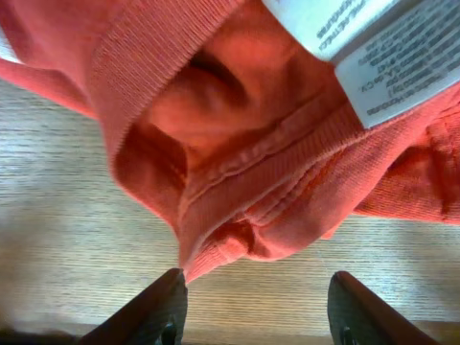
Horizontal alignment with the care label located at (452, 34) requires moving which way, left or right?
right
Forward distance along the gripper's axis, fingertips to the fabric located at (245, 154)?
19 millimeters
